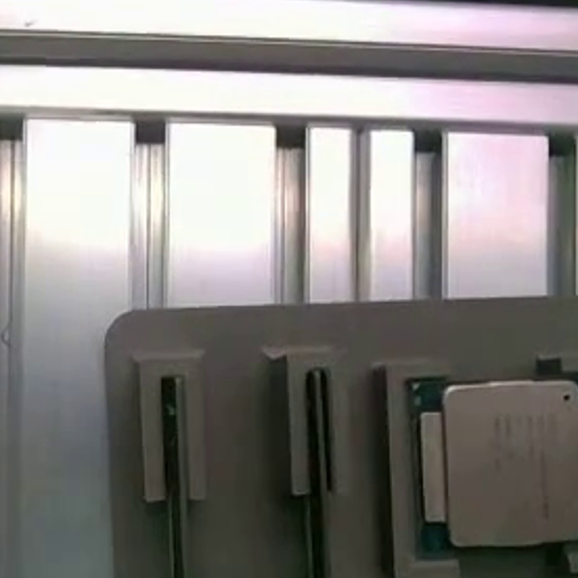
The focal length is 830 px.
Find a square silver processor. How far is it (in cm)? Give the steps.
Location: (512, 432)
Edge pixels: (513, 381), (517, 545)
Size in pixels = √((517 − 513)² + (545 − 381)²) = 164 px
Real size ≈ 4.3 cm
Distance from the camera = focal length × real size / size in pixels = 830 × 4.3 / 164 = 21.8 cm
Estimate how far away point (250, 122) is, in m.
0.24
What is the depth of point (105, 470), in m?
0.23
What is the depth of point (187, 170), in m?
0.23
